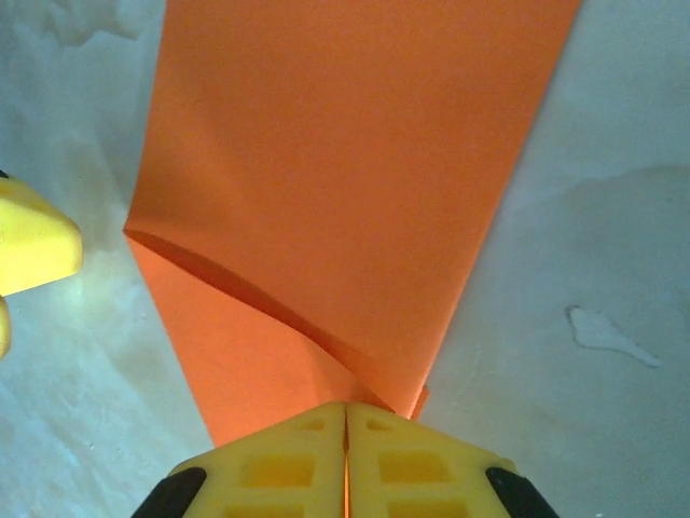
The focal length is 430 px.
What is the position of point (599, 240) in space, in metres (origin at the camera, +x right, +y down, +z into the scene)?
(0.045, -0.004, 0.075)

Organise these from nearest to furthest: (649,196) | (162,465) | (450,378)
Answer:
1. (649,196)
2. (450,378)
3. (162,465)

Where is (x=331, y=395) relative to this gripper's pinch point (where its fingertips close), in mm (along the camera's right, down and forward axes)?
(-4, -3, 11)

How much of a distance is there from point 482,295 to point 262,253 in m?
0.055

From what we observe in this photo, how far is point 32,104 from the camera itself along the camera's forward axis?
0.146 m

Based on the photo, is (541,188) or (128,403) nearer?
(541,188)

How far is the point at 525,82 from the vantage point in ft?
0.250

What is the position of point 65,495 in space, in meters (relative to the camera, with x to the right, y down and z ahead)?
(-0.118, 0.098, 0.177)

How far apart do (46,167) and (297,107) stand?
0.349 ft

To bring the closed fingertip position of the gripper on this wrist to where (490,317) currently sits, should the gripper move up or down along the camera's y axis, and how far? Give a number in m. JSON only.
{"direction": "up", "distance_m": 0.024}

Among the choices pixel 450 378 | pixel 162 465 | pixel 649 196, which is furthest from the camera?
pixel 162 465

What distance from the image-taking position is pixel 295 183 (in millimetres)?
102

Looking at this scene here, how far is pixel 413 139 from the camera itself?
8.7cm

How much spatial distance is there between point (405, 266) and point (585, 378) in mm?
40

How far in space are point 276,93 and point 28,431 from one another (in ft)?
0.610

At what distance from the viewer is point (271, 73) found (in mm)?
100

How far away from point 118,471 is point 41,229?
93 mm

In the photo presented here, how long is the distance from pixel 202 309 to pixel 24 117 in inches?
4.02

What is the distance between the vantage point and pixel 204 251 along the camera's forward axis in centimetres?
11.8

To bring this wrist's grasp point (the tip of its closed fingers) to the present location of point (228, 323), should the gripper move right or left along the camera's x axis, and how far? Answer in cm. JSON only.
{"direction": "left", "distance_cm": 3.3}

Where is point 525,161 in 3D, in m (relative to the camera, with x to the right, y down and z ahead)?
(0.033, -0.019, 0.078)

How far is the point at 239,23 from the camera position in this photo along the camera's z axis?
0.102 metres

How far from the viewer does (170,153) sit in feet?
0.390

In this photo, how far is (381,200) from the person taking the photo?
9.2cm

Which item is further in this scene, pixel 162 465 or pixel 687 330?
pixel 162 465

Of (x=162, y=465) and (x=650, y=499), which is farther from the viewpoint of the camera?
(x=162, y=465)

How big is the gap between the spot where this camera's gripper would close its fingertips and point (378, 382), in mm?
12
